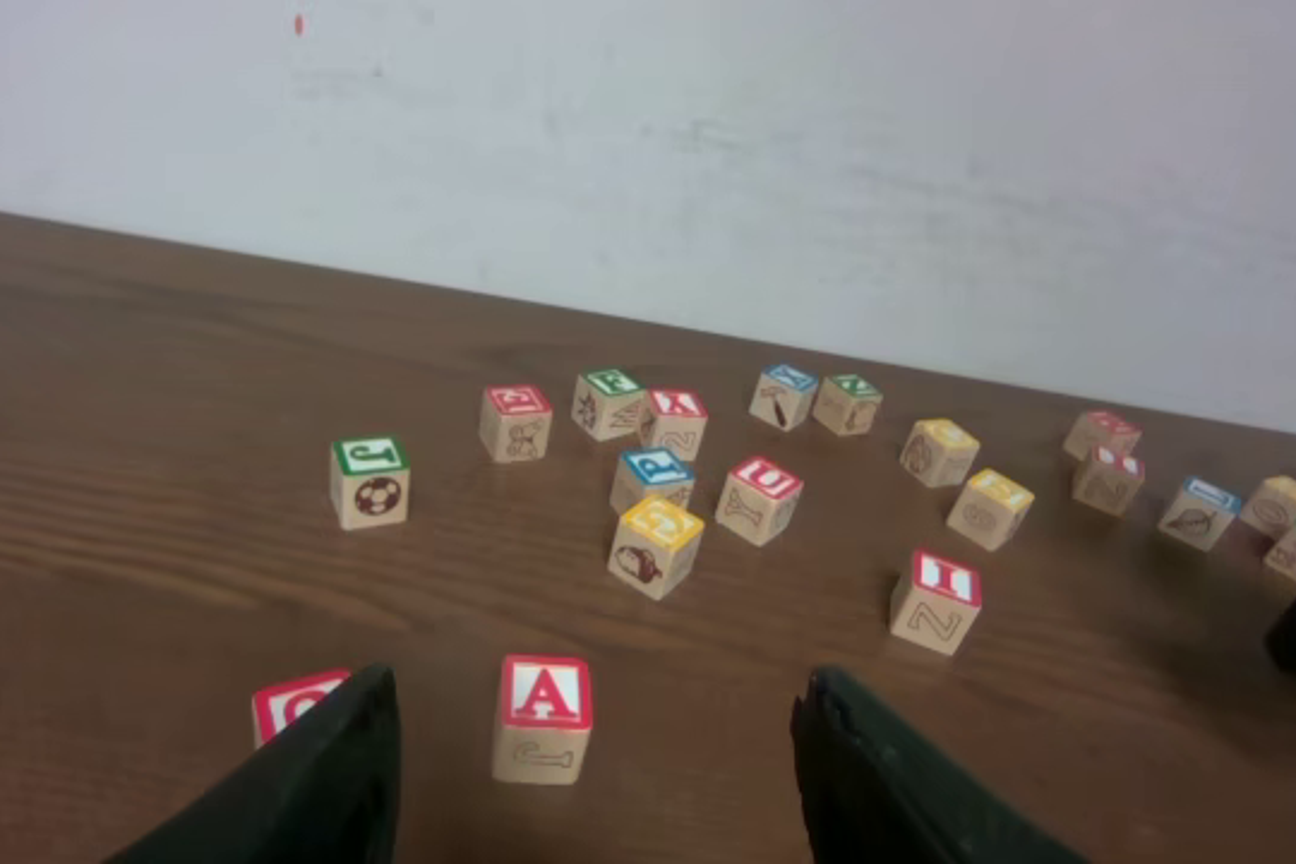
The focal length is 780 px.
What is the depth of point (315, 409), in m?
0.43
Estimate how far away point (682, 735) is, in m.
0.29
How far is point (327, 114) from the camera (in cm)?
54.9
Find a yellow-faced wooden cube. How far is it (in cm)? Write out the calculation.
Position in the image: (942, 447)
Endpoints: (925, 483), (953, 422)
Apparent size = sqrt((953 - 925)^2 + (483 - 422)^2) = 67 px
True size: about 4.2 cm
Depth = focal length * true size / apparent size = 780 * 4.2 / 67 = 48.9 cm
